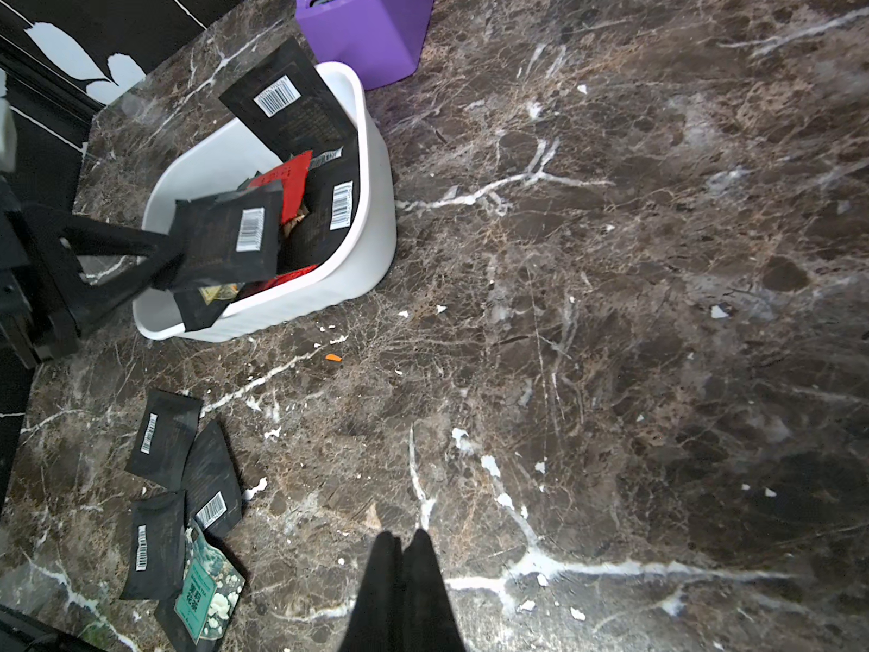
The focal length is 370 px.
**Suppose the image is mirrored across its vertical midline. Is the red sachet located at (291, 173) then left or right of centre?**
right

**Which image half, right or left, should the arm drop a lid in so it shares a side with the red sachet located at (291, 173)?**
left

